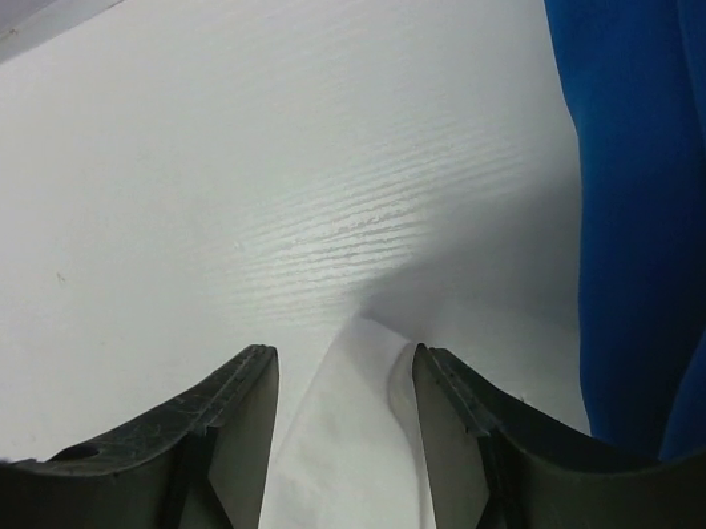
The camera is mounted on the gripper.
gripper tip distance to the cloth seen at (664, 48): 10.8 cm
